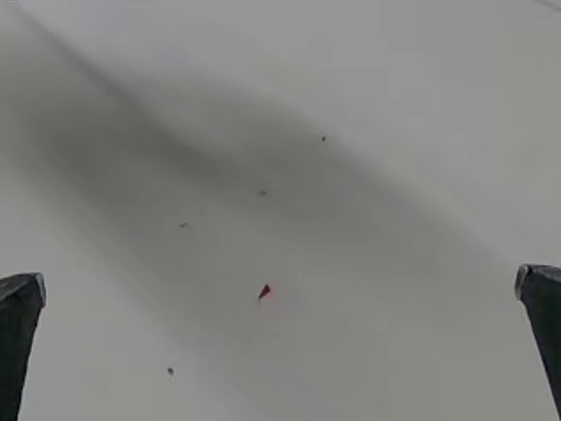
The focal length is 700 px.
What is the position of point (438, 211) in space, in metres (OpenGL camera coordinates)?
(0.057, 0.000, -0.261)

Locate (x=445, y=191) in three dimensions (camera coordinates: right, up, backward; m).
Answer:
(0.061, 0.007, -0.268)

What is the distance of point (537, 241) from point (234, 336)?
11.1cm

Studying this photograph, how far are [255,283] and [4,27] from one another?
211 mm

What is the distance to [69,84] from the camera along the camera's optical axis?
317 mm

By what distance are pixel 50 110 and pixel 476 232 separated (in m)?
0.19

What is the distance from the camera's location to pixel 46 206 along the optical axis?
0.26 meters

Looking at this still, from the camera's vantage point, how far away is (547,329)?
0.10 meters

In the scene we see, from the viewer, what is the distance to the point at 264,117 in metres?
0.30

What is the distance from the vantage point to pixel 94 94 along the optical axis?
31.2 centimetres

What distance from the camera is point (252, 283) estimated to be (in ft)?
0.78

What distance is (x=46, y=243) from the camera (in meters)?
0.25

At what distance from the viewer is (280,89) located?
31.4 cm

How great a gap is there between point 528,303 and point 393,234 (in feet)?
0.48

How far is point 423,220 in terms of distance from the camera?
258 millimetres

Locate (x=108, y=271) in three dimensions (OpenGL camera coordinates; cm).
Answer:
(-6.0, -2.1, -24.0)
